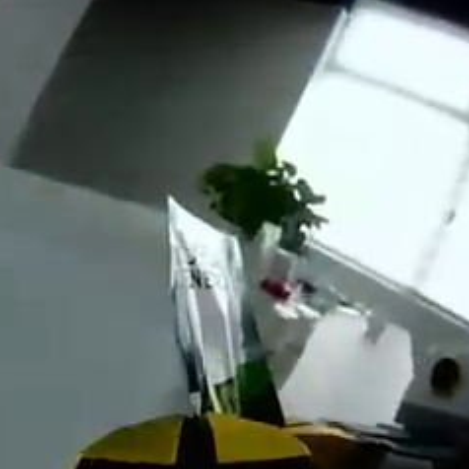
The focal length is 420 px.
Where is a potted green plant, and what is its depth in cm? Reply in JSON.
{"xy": [261, 192], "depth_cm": 108.7}
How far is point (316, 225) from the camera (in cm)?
114.4
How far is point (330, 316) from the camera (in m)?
1.18
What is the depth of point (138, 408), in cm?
32.9
